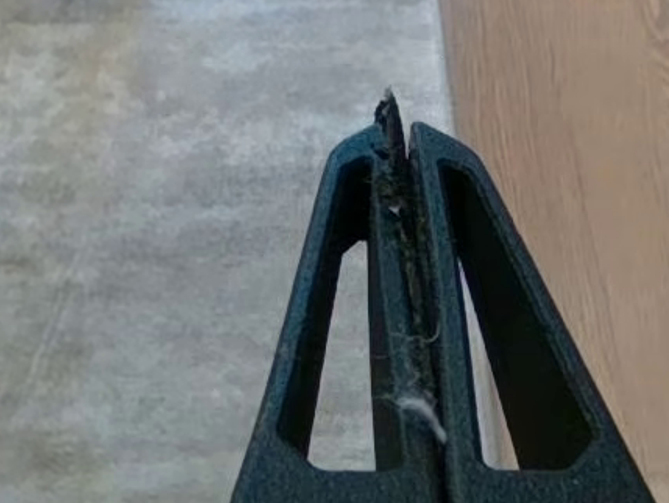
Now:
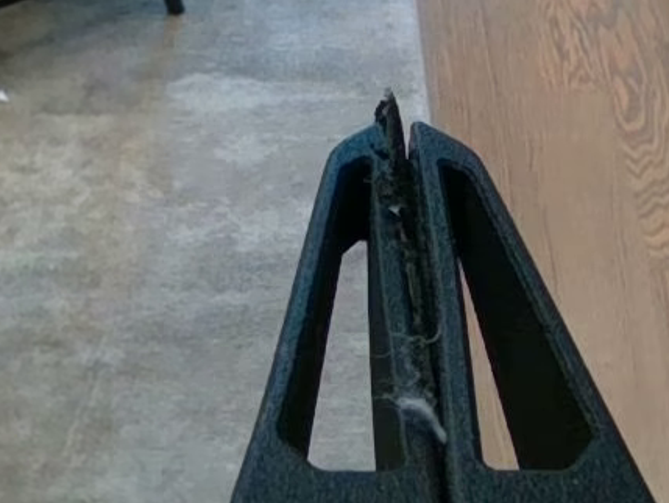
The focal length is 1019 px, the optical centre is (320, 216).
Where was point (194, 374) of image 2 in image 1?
[176, 294]
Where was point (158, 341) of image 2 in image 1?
[136, 260]
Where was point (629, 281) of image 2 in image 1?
[664, 196]
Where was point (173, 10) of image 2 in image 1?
out of view
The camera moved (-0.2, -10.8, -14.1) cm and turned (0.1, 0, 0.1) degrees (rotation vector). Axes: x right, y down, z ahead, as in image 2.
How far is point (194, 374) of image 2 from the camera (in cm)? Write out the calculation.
Same point in image 1: (176, 294)
Lens distortion: small
Corrected for the turn = (176, 294) rotated by (-0.1, 0, -0.1) degrees = (176, 296)
Shift in y = 296 - 374 = -78 px
Pixels from centre = 296 - 216 = 80 px
Depth = (focal length × move down - pixels from centre × move ahead) / shift = (1019 × (-10.8) - 80 × (-14.1)) / (-78) = (-11005.2 - (-1128)) / (-78) = -9877.2 / (-78) = 126.6 cm
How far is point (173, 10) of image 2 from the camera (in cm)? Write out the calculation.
Same point in image 1: out of view, so can't triangulate
Depth ≈ 163.0 cm
